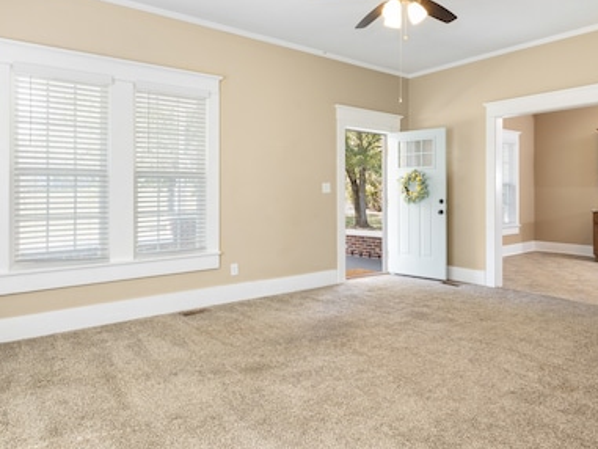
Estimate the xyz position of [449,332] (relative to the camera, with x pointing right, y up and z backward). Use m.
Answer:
(1.28, -0.90, -3.68)

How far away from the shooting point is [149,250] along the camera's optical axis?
4342 mm

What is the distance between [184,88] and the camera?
438cm

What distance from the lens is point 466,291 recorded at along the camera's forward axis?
5.13m

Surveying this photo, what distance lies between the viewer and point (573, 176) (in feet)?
25.7

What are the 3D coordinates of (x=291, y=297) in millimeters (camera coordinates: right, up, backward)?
(-62, -796, -4977)

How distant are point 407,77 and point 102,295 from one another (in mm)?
4765

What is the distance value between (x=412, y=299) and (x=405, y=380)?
7.06 ft

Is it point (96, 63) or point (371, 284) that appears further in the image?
point (371, 284)

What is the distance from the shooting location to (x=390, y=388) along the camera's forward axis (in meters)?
2.68

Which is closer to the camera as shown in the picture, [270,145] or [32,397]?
[32,397]

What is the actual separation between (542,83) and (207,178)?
385 centimetres

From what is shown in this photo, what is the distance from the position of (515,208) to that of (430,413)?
6.94m

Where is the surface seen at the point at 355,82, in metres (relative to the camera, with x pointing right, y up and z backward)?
(0.76, 1.89, -5.66)

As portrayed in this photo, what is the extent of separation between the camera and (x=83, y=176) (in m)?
3.95

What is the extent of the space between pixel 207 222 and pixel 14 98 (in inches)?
75.1

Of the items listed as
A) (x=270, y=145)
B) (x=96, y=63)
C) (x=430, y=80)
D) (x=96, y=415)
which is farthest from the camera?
(x=430, y=80)

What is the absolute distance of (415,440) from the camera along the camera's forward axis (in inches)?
83.8

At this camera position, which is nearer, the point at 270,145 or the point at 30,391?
the point at 30,391

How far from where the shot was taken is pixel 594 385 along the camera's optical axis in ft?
8.53

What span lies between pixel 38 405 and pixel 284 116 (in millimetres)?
3523

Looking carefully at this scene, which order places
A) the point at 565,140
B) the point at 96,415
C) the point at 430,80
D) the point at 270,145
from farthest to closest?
the point at 565,140 > the point at 430,80 > the point at 270,145 > the point at 96,415

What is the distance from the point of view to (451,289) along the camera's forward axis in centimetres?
523
